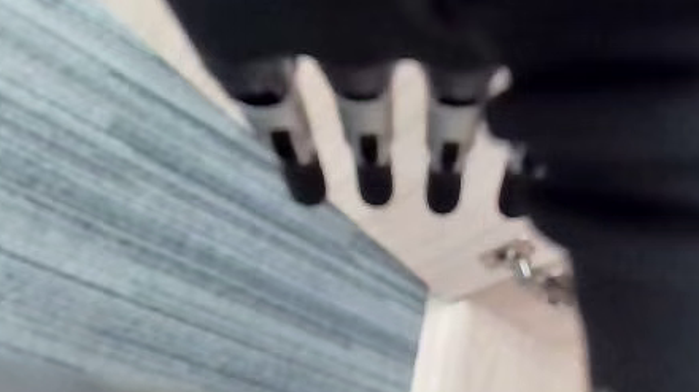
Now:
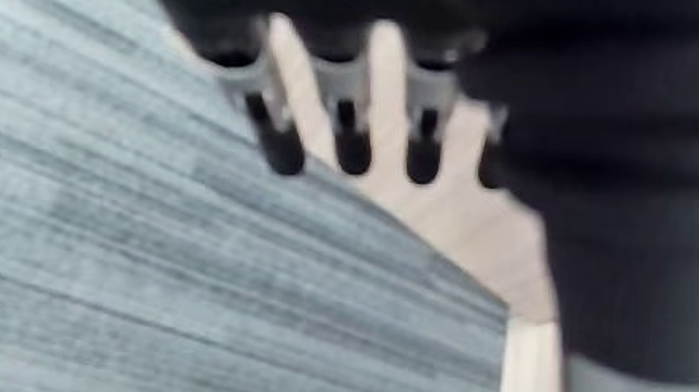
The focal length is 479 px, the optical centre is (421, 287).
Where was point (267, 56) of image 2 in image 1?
moved
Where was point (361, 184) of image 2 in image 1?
hidden
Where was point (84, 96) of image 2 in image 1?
[1, 42]
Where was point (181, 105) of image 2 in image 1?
[103, 61]
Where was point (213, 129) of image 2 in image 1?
[135, 88]
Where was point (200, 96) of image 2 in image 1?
[124, 55]
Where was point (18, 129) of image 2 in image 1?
out of view
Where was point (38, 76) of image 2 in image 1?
out of view
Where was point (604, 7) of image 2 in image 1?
on the gripper
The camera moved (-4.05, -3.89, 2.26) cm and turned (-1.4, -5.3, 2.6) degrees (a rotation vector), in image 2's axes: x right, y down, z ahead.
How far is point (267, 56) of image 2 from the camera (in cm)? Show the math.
Same point in image 1: it moved, so can't triangulate
Depth by eye ≈ 10.8 cm
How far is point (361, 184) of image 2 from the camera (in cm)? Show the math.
Same point in image 1: hidden, so can't triangulate
Depth by eye ≈ 43.8 cm
